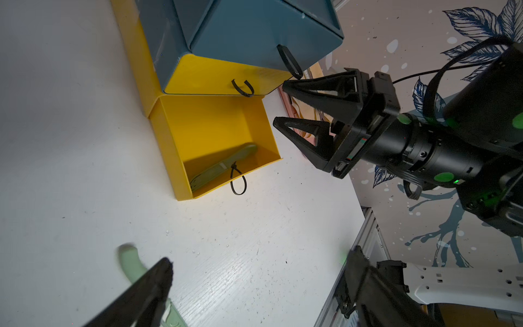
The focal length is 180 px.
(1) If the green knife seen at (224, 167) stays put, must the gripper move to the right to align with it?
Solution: No
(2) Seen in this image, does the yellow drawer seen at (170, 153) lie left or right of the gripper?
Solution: Left
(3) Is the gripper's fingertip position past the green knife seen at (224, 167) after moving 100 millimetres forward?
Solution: No
